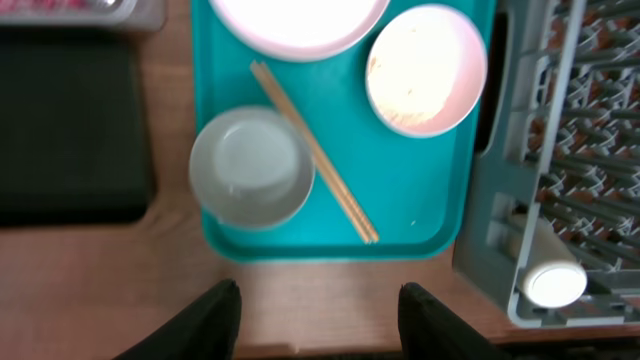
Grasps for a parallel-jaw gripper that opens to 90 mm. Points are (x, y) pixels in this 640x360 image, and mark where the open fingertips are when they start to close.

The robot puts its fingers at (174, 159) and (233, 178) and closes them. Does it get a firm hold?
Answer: Yes

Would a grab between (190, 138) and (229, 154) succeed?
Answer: Yes

